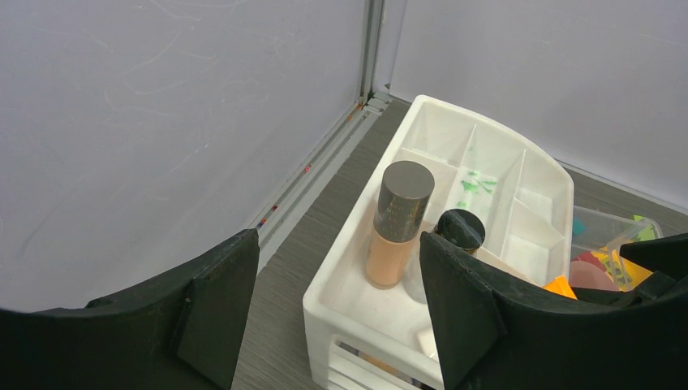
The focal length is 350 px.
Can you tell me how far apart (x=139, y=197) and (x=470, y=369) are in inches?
14.57

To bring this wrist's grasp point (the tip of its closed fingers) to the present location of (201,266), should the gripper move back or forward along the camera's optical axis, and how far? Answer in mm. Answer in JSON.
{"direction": "back", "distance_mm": 50}

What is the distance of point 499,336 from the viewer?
0.244 feet

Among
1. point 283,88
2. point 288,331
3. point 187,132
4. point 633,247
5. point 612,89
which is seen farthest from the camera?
point 612,89

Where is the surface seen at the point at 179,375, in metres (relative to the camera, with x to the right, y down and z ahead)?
(-0.037, 0.040, 0.078)

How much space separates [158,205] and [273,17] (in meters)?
0.261

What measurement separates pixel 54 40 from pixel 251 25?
0.676 ft

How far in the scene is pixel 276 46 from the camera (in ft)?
1.498

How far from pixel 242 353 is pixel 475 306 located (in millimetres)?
419

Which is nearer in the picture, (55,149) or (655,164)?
(55,149)

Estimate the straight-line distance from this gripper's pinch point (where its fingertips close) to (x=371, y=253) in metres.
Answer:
0.108

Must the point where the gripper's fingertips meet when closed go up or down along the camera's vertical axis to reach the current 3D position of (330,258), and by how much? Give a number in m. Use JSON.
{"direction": "down", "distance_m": 0.022}

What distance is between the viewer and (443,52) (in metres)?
0.652

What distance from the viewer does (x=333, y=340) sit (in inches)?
9.36

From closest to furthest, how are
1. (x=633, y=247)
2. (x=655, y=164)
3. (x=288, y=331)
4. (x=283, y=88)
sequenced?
1. (x=633, y=247)
2. (x=288, y=331)
3. (x=283, y=88)
4. (x=655, y=164)

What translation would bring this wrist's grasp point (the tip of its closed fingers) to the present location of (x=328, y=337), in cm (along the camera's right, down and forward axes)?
(-0.8, 7.6, 8.6)

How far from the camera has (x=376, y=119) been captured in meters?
0.717

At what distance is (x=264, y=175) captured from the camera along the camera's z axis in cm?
57.5

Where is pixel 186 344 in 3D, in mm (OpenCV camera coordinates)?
(-37, 34, 81)

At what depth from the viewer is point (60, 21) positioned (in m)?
0.237

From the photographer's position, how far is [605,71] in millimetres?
541

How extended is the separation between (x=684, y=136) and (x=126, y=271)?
818 millimetres

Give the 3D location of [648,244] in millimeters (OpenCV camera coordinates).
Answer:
(272, 42, 309)

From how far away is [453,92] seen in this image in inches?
27.51

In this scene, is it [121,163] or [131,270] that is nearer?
[121,163]

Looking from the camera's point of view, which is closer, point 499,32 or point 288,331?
point 288,331

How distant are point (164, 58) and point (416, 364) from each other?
12.81 inches
